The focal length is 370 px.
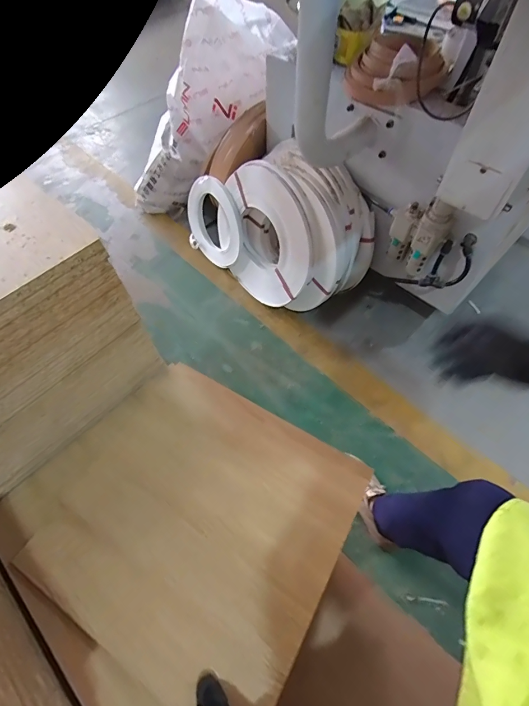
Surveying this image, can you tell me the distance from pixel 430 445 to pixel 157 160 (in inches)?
49.38

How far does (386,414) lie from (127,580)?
74.9 cm

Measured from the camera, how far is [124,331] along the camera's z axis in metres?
0.539

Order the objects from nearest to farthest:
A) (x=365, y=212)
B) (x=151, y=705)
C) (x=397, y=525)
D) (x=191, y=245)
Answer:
(x=151, y=705) < (x=397, y=525) < (x=365, y=212) < (x=191, y=245)

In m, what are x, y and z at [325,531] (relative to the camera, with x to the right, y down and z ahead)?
(0.083, 0.243, 0.505)

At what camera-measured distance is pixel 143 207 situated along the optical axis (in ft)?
4.570

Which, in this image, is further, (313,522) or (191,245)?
(191,245)

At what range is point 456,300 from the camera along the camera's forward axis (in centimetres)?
97.3

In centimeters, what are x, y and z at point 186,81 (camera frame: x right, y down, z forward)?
(-22.7, -78.8, 103.9)

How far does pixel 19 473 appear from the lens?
534mm

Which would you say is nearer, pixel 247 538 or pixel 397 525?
pixel 247 538

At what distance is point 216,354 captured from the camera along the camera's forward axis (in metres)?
1.096

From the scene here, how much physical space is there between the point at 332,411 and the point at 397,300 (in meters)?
0.454

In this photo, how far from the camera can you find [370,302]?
1.195 meters

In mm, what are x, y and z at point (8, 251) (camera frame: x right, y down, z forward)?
(-281, -111, 393)

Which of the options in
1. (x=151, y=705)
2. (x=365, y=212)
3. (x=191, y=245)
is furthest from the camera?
(x=191, y=245)

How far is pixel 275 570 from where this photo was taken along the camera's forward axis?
48.3cm

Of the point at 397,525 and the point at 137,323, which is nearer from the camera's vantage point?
the point at 137,323

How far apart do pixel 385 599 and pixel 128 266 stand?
1.203 m

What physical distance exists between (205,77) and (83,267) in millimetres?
940

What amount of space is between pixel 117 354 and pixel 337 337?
2.521 feet

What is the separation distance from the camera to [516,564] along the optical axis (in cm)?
40.3

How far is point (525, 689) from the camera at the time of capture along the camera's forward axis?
0.353 m
